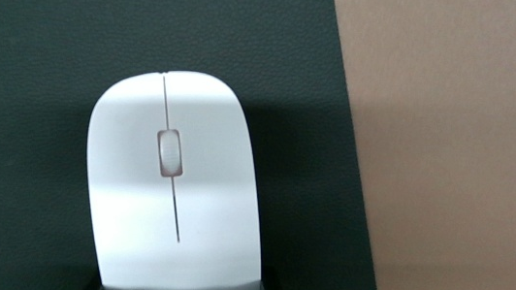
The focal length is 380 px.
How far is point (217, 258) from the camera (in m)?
0.133
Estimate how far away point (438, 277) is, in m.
0.158
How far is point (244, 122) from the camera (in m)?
0.133
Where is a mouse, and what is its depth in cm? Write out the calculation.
Pixel: (173, 180)
Endpoints: (92, 220), (257, 204)
Apparent span = √((257 - 92)² + (220 - 204)²) = 166 px
Actual span ≈ 5.8 cm
Depth = focal length · actual span / apparent span = 380 · 5.8 / 166 = 13.3 cm
